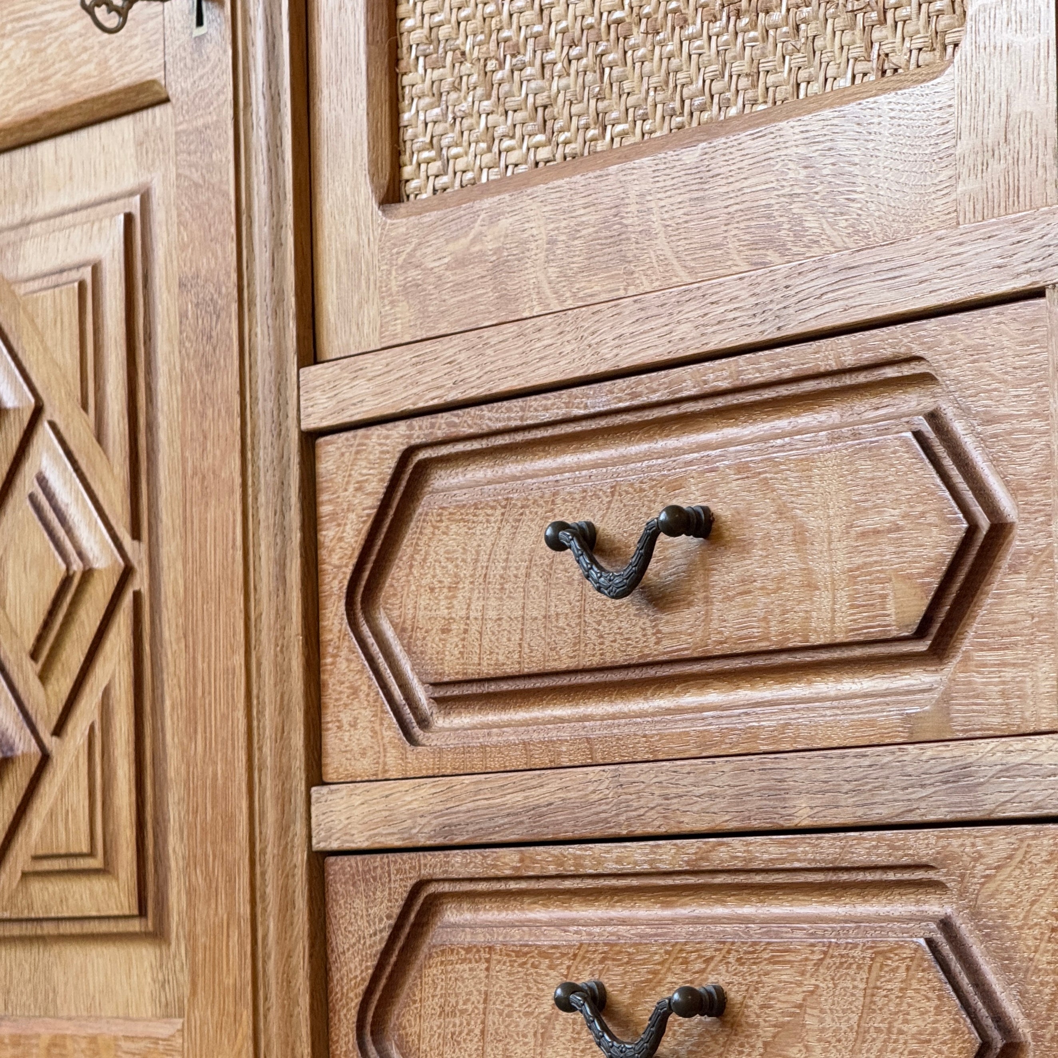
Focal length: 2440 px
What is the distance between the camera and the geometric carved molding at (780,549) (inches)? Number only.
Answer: 55.1
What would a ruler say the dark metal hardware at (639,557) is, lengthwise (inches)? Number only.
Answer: 3.7
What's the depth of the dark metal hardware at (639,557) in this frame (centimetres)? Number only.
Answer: 140.2
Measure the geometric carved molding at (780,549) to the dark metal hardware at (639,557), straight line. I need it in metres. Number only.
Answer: 0.081
